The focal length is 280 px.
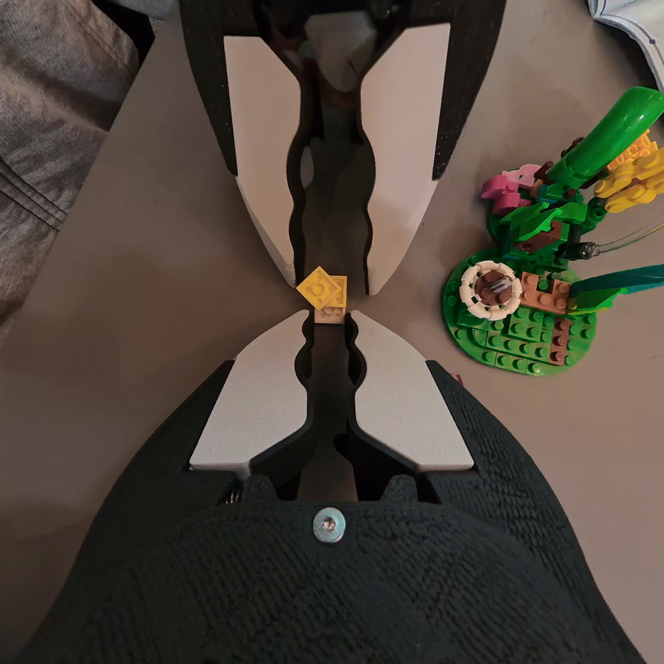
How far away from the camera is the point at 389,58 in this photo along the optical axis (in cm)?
8.6

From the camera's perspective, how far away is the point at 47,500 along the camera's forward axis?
0.136m

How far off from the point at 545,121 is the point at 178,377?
25.1cm

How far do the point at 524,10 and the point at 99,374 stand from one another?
32.4 centimetres

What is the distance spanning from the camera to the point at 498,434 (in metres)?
0.071

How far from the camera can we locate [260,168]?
0.357ft

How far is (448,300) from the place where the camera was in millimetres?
144

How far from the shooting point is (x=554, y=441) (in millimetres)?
141

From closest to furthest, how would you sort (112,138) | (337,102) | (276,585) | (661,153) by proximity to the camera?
(276,585) → (661,153) → (337,102) → (112,138)

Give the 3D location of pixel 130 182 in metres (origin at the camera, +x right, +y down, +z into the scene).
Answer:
(-0.113, -0.084, 0.156)

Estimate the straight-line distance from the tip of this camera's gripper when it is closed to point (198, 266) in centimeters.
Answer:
7.7

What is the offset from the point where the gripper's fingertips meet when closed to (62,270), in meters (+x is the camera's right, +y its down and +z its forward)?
(-0.144, -0.025, 0.005)

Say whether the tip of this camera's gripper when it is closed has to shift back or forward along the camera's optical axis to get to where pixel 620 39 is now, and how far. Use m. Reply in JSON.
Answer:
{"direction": "forward", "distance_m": 0.024}

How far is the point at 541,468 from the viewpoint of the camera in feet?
0.458

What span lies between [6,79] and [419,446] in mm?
252

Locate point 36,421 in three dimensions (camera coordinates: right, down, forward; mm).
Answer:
(-149, 45, 140)

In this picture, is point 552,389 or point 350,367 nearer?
point 350,367

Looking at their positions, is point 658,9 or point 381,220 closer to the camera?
point 381,220

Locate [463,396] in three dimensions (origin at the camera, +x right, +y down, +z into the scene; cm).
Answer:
(3.8, 1.9, 8.1)

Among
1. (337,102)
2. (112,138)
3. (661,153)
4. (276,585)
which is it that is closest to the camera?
(276,585)

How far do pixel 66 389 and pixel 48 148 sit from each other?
5.58 inches

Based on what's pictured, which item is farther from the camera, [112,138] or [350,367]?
[112,138]

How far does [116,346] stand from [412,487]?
15.7cm

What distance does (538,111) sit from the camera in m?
0.163

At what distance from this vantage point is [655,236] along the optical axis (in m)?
0.154

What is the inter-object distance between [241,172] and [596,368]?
0.196 metres

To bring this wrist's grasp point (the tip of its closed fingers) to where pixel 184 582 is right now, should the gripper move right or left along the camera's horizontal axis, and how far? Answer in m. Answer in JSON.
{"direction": "left", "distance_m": 0.022}
